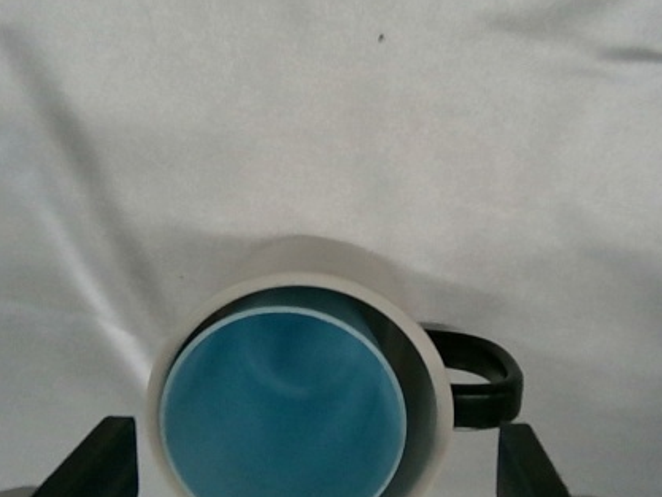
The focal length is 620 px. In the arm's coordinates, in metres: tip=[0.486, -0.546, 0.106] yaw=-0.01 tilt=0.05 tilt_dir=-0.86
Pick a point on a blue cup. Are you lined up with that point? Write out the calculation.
Blue cup: pixel (283, 405)
Spot straight below the gripper: (325, 339)
Gap right in the picture ≈ -0.017 m
Gap up in the picture ≈ -0.024 m
Picture right, in the arm's axes = (cos(yaw), sin(yaw)) = (cos(-0.01), sin(-0.01)) = (1.000, -0.010)
Picture up, in the arm's axes = (-sin(yaw), cos(yaw)) = (0.010, 1.000)
Move = gap right · picture right + gap up · picture up = -0.017 · (1.000, -0.010) + (-0.024) · (0.010, 1.000) = (-0.017, -0.024) m
Target = tip + move = (0.486, -0.546) + (-0.017, -0.024) = (0.469, -0.570) m
Distance to move = √((-0.017)² + (-0.024)²) = 0.029 m
Lined up (within 0.02 m)? 0.029 ≥ 0.02, so no
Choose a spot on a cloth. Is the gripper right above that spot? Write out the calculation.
Cloth: pixel (545, 69)
Spot straight below the gripper: (325, 339)
Gap right in the picture ≈ 0.095 m
Gap up in the picture ≈ 0.110 m
Picture right, in the arm's axes = (cos(yaw), sin(yaw)) = (cos(-0.01), sin(-0.01)) = (1.000, -0.010)
Picture up, in the arm's axes = (-sin(yaw), cos(yaw)) = (0.010, 1.000)
Move = gap right · picture right + gap up · picture up = 0.095 · (1.000, -0.010) + 0.110 · (0.010, 1.000) = (0.096, 0.109) m
Target = tip + move = (0.486, -0.546) + (0.096, 0.109) = (0.582, -0.437) m
Distance to move = √(0.096² + 0.109²) = 0.145 m
Lined up (within 0.02 m)? 0.145 ≥ 0.02, so no
